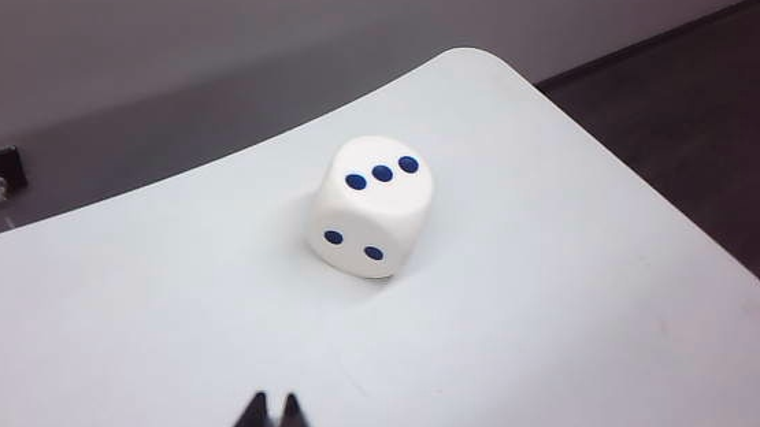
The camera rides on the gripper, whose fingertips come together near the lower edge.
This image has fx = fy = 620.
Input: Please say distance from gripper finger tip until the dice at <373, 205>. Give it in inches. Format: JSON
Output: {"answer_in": 13.6}
